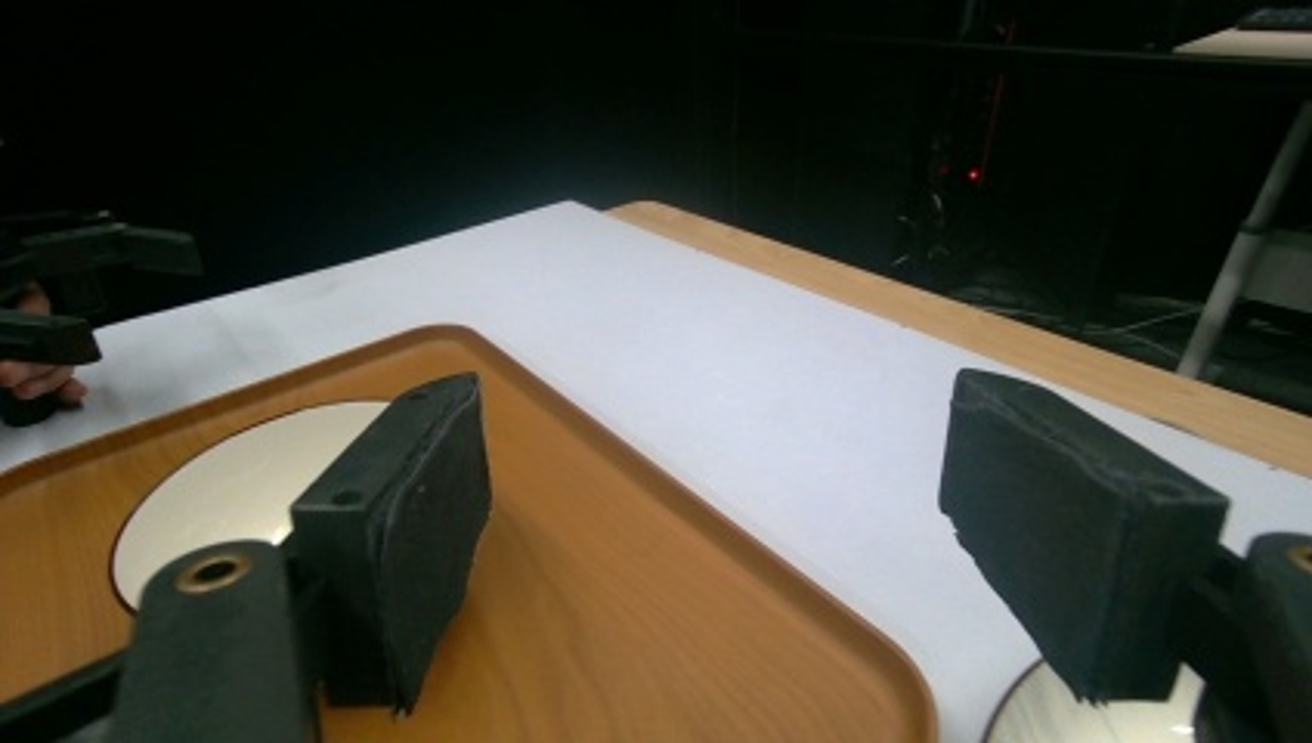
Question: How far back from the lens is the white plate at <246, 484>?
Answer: Roughly 25.7 cm.

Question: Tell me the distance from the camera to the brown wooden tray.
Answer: Roughly 26.5 cm.

